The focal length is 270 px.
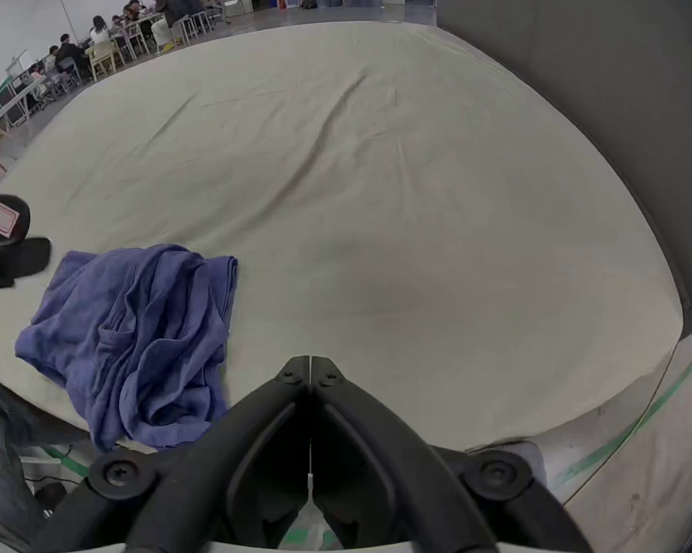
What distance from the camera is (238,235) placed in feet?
0.937

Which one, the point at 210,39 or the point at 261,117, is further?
the point at 210,39

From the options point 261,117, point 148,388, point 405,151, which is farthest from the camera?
point 261,117

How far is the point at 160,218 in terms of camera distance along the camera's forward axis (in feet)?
0.982

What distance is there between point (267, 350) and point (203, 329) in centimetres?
6.0

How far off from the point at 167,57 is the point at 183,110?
0.876 m

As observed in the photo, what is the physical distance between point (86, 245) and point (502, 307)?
539mm

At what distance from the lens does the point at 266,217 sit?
0.976 feet

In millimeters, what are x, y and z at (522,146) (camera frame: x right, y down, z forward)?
(315, -212, 380)

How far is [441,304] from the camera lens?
251 mm

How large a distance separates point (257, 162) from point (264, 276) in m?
0.189

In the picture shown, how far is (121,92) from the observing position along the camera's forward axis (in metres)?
0.615

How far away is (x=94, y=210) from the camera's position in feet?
1.019

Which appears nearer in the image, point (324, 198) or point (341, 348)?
point (341, 348)

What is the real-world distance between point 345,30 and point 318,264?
3.483 ft

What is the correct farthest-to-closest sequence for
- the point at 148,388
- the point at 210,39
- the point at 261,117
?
1. the point at 210,39
2. the point at 261,117
3. the point at 148,388

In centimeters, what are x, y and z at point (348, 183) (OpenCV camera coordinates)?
(0.5, -11.4, 32.6)

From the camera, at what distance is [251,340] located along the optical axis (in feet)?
0.758

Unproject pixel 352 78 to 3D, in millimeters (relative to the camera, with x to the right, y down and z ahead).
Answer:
(27, -428, 495)

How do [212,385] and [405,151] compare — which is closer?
[212,385]

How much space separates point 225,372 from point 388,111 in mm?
458

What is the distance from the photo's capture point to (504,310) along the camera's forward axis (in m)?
0.246

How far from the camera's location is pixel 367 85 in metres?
0.474
